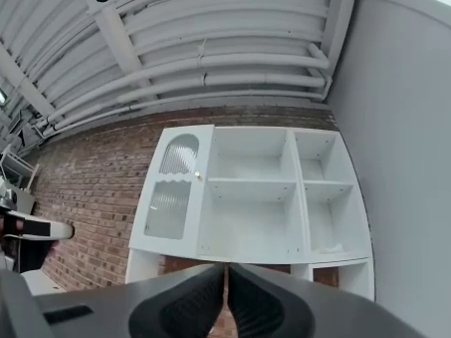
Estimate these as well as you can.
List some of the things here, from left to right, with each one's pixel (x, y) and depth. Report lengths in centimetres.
1. white pipe: [233, 60], 91.5 cm
2. white cabinet: [245, 194], 76.4 cm

